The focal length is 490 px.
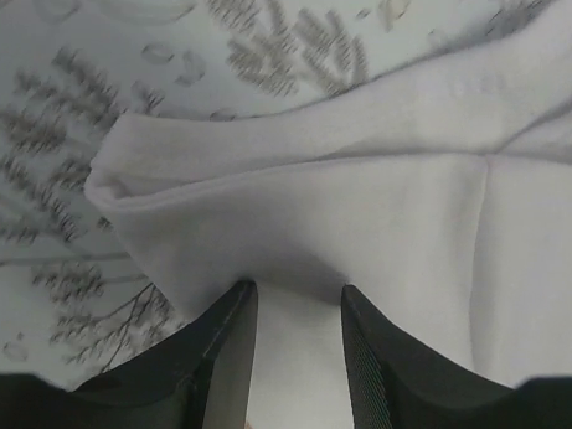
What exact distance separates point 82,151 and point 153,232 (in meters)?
0.027

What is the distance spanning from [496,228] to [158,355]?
4.96 inches

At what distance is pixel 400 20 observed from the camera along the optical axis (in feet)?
0.423

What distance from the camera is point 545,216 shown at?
0.561ft

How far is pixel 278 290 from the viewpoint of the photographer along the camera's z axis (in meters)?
0.154

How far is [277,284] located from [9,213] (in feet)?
0.250

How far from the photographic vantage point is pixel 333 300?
16.1 centimetres

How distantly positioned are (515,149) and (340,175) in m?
0.060

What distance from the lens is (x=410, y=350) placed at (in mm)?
90

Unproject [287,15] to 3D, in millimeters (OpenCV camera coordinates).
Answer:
(0, -49, 121)

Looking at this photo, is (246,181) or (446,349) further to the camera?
(446,349)

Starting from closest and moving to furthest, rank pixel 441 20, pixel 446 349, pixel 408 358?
pixel 408 358
pixel 441 20
pixel 446 349

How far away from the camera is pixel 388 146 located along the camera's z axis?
14.2 cm

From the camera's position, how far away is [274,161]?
134 mm

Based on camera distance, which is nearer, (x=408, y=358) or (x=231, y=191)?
(x=408, y=358)

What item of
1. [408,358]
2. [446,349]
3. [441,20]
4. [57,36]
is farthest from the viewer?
[446,349]

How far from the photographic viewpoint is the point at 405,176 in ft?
0.481

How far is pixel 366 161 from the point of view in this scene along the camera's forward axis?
0.141 m

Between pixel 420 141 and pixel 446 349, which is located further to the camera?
pixel 446 349

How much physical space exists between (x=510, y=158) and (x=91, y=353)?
0.145 meters

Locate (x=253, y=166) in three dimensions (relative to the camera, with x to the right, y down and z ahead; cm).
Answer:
(-0.9, -1.3, 13.3)

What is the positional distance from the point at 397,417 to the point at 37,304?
0.374 feet

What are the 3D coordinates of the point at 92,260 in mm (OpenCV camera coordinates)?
(-53, 13, 134)
